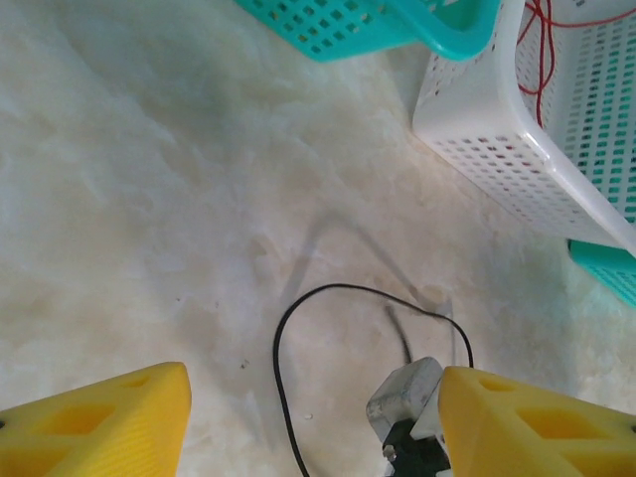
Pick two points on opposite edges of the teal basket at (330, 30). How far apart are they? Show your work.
Actual span ≈ 12.6 cm
Opposite edges: (273, 30), (493, 30)
Span in the image = 493 - 273 = 220 px
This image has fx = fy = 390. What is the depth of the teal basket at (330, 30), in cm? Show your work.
Distance = focal length * actual span / span in the image = 390 * 12.6 / 220 = 22.3 cm
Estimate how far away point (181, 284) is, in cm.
20.7
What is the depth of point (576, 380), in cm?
42.7
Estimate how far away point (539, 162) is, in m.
0.224
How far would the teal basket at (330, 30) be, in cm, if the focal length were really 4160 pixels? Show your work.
Distance = focal length * actual span / span in the image = 4160 * 12.6 / 220 = 238.3 cm
